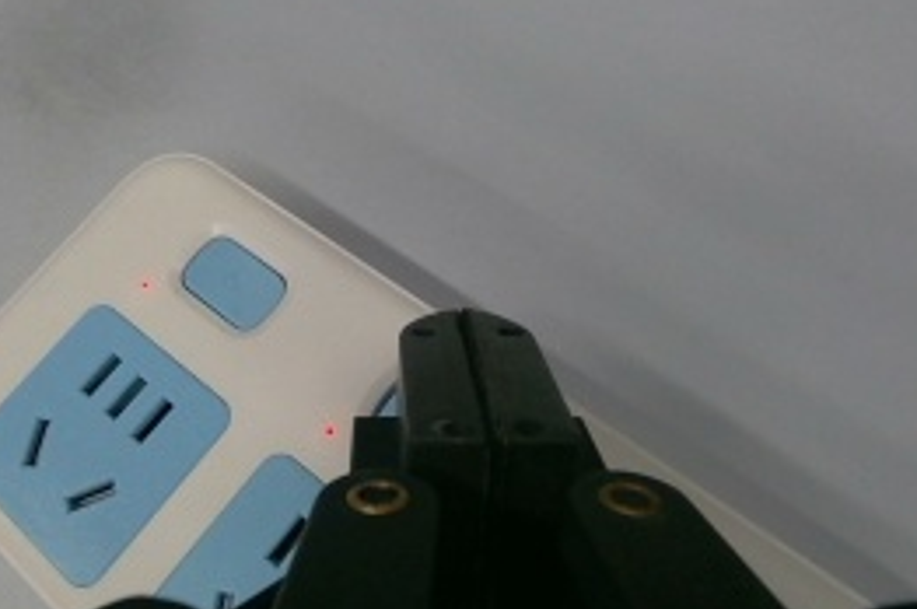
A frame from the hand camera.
Query: If the power strip were spun around to face directly toward the blue switch, which side of the picture would it be facing, right or left?
Result: right
Query: Would turning the camera right swing it away from or toward the power strip?
Result: away from
